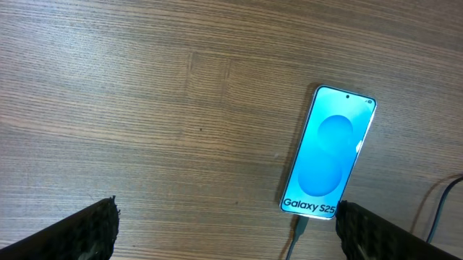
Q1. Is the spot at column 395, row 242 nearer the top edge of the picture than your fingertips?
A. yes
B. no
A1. B

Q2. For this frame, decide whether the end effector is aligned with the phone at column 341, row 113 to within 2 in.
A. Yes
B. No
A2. B

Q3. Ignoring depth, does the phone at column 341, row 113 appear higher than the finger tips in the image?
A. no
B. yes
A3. B

